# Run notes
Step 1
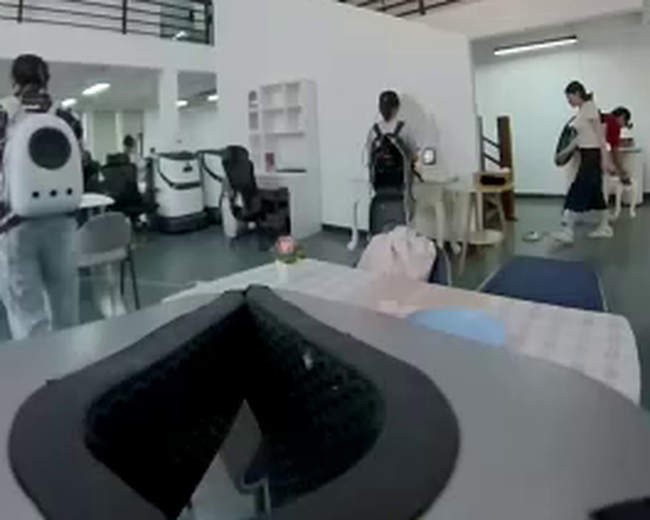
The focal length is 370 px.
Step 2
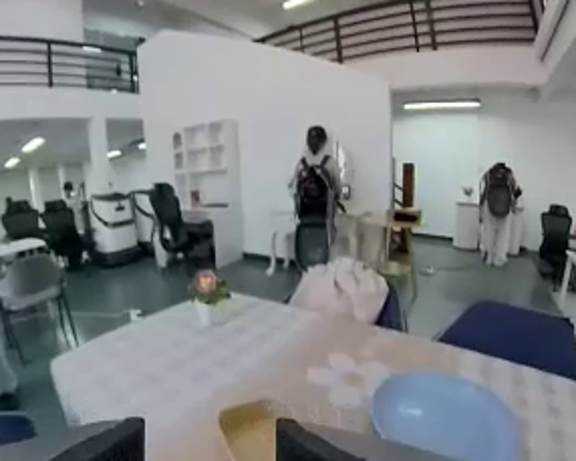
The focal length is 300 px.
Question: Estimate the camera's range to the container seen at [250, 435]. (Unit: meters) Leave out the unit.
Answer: 0.38

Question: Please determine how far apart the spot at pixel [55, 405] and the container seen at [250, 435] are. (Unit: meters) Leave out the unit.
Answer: 1.48

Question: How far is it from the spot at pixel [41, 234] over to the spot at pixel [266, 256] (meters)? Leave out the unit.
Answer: 3.05

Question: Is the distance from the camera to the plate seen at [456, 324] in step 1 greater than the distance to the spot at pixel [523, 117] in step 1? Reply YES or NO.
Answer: NO

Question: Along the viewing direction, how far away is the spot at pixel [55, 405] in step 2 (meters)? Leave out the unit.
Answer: 1.11

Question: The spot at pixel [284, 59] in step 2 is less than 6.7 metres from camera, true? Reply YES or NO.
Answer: YES

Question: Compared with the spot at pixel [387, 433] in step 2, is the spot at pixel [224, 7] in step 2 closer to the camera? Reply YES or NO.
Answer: NO

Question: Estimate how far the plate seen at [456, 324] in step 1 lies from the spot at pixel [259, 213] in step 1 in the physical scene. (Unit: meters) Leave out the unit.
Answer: 3.17

